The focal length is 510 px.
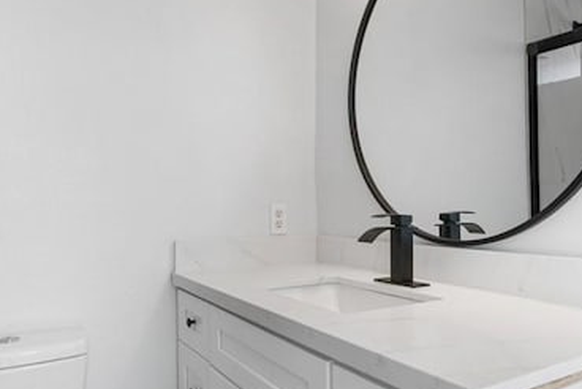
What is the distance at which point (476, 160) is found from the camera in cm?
127

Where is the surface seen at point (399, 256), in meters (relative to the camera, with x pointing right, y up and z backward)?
(0.29, -0.17, -1.33)

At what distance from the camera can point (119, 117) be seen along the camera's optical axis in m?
1.55

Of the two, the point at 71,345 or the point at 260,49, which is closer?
the point at 71,345

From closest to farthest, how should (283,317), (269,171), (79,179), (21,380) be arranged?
(283,317), (21,380), (79,179), (269,171)

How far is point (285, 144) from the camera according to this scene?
1.84 metres

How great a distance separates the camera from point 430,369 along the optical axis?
2.16ft

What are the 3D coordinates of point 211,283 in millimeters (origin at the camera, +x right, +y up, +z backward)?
(-215, -245, -1380)

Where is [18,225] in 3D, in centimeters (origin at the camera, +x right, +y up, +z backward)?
(-74, -9, -141)

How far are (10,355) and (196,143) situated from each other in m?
0.79

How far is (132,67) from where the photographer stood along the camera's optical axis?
62.1 inches

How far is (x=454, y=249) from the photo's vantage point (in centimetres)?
132

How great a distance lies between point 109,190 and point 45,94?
1.03 feet

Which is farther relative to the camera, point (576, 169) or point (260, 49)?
point (260, 49)

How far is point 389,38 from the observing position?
5.24 feet

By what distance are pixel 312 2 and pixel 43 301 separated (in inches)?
54.1

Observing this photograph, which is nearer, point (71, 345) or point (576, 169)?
point (576, 169)

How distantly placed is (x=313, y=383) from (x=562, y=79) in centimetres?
83

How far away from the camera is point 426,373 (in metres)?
0.65

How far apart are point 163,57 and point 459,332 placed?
48.6 inches

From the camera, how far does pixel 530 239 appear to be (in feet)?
3.73

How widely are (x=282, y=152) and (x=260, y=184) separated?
0.49 ft

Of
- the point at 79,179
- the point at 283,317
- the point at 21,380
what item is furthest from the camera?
the point at 79,179
